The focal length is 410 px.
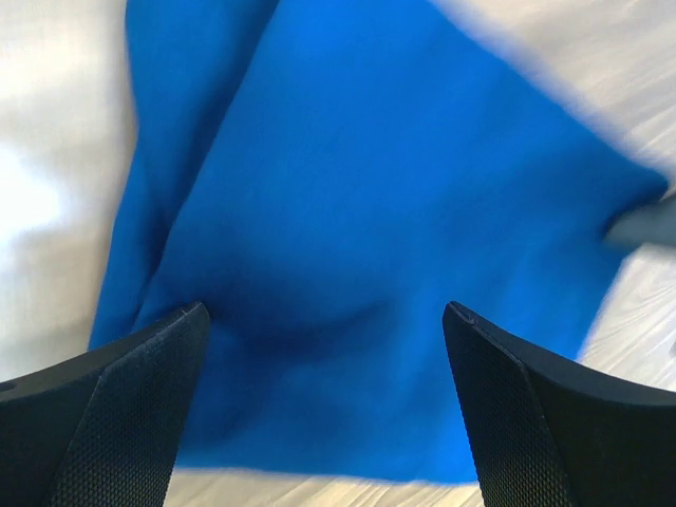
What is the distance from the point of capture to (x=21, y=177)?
5.00 inches

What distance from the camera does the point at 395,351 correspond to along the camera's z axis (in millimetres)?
184

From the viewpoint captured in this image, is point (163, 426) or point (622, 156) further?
point (622, 156)

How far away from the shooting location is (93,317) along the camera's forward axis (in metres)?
0.14

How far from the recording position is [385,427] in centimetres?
18.7

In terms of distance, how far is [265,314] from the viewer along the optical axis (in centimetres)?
15.7

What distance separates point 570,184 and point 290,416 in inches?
7.16

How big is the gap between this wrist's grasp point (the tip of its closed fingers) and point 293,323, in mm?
19

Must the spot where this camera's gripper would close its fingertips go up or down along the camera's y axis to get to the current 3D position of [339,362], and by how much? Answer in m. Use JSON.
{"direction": "down", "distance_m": 0.025}

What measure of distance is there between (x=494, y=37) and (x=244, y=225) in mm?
164

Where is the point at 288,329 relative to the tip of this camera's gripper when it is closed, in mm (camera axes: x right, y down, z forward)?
(-14, 9, 12)

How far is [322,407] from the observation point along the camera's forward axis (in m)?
0.17

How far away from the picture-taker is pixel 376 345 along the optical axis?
180 mm

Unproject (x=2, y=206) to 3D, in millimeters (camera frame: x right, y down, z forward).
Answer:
(-104, -16, 126)

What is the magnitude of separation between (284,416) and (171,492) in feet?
0.18

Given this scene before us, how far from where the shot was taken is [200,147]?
0.15 metres

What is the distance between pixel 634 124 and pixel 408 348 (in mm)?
237

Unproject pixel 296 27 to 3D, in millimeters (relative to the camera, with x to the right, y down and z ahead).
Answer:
(-16, -85, 151)

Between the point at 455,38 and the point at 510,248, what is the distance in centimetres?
10.3

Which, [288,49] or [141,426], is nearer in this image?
[141,426]

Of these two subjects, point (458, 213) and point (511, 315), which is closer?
point (458, 213)

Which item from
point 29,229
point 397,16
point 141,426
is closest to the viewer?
point 141,426

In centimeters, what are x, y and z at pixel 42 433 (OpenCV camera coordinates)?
(-4.9, 2.9, 6.8)

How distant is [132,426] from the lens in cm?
9.6

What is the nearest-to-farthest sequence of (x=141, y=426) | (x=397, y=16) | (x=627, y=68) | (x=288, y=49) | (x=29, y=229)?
(x=141, y=426), (x=29, y=229), (x=288, y=49), (x=397, y=16), (x=627, y=68)

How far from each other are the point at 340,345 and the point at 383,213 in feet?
0.19

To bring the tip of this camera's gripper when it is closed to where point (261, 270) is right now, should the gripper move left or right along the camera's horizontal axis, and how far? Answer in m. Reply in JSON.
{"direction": "left", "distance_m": 0.022}
